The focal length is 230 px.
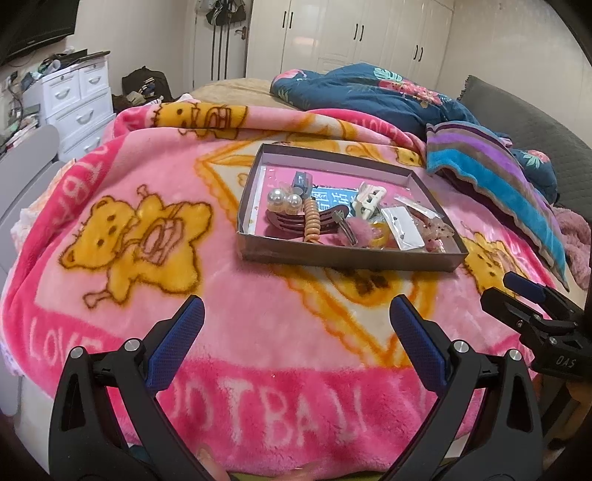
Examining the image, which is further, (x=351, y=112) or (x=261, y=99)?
(x=261, y=99)

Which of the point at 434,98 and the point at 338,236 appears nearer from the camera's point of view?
the point at 338,236

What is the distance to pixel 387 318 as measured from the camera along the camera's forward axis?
8.37 inches

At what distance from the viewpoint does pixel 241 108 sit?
16.85 inches

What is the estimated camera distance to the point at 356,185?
39.0 centimetres

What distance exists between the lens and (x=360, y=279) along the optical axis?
245 mm

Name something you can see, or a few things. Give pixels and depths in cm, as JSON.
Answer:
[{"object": "shallow grey box", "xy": [344, 257], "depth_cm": 23.8}, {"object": "dark hair clip", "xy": [292, 222], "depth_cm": 27.6}, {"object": "pink bear-print blanket", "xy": [229, 326], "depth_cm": 18.4}]

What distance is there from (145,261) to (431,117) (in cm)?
81.6

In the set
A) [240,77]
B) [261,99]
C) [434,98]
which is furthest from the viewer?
[240,77]

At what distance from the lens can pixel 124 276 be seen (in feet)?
0.629

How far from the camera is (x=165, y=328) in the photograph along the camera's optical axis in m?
0.077

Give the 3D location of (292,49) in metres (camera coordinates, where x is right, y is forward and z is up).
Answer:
(-0.032, 1.911, 2.076)

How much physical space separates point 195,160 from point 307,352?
0.360 m

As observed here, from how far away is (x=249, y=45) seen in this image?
1.837 meters

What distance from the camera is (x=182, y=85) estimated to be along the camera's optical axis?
246.7cm

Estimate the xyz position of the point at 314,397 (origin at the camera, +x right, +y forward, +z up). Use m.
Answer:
(0.015, 0.148, -0.129)

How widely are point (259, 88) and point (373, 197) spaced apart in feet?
3.542

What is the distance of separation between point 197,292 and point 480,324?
0.339 m
